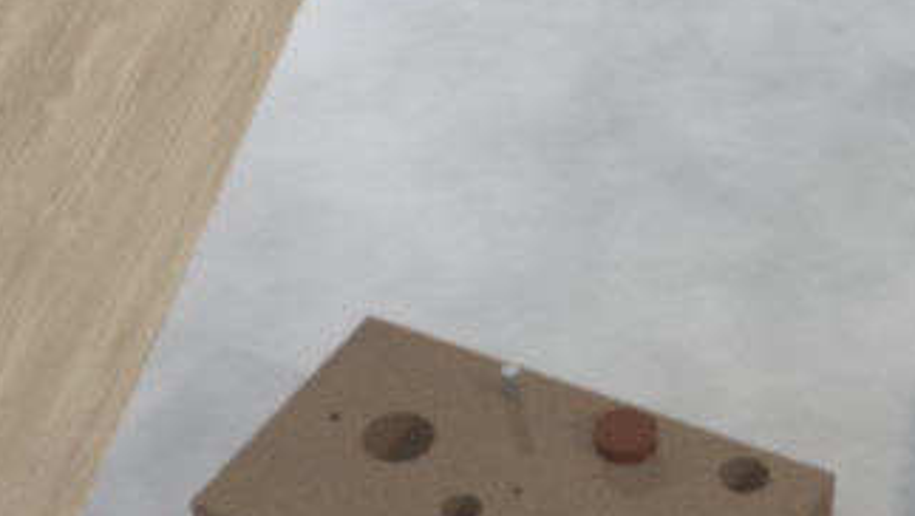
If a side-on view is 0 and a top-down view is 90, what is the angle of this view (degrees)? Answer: 38
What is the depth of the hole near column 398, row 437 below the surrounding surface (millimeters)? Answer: 17
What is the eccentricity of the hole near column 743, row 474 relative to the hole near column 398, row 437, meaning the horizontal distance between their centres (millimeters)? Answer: 135
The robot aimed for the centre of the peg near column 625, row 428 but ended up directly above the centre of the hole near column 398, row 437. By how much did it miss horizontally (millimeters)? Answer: 88
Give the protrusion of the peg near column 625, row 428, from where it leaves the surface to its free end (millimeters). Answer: 8
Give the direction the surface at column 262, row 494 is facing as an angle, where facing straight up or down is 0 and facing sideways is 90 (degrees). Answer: 0
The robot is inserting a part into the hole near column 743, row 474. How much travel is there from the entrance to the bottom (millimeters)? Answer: 15
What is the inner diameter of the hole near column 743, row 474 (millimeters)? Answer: 20
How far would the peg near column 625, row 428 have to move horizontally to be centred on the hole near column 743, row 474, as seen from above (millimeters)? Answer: 48
